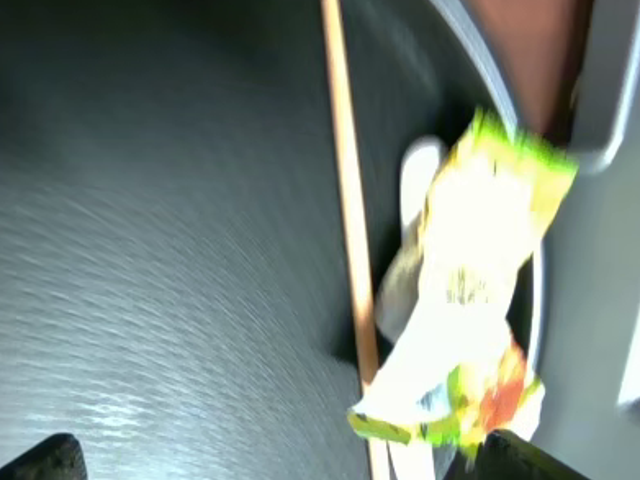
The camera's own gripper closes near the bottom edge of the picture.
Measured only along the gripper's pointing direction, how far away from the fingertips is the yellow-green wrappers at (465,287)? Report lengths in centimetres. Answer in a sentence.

Along where the gripper points, the separation between its tips and the yellow-green wrappers at (465,287) is 10.8 centimetres.

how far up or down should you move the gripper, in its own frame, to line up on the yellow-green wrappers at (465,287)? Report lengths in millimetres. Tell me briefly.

Move 22 millimetres down.

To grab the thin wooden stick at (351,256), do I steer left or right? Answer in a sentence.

The thin wooden stick at (351,256) is positioned to the gripper's right.

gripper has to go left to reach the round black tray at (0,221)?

Yes

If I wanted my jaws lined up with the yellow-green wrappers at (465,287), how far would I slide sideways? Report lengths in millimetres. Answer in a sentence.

Seen from the wrist camera, the yellow-green wrappers at (465,287) is offset from the fingertips by 70 millimetres to the right.

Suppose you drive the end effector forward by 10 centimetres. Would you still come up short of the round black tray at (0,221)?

No

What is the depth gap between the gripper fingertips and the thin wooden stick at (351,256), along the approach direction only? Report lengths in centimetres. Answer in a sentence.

Along the tool axis, the thin wooden stick at (351,256) sits beyond the tool tip by 11.8 centimetres.

